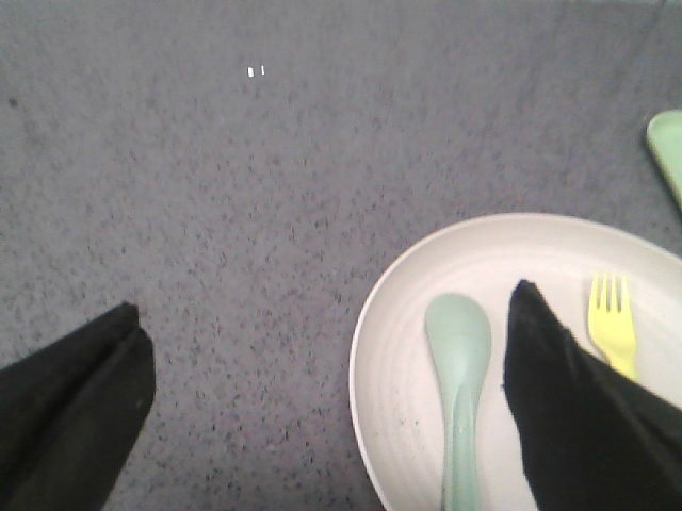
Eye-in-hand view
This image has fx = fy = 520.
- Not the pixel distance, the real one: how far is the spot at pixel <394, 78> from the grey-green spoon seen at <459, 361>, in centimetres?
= 28.6
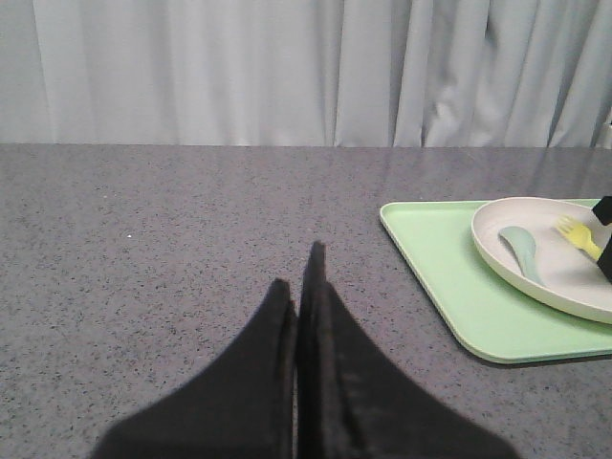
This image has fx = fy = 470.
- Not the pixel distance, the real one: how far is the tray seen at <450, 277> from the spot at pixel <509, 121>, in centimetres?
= 49.0
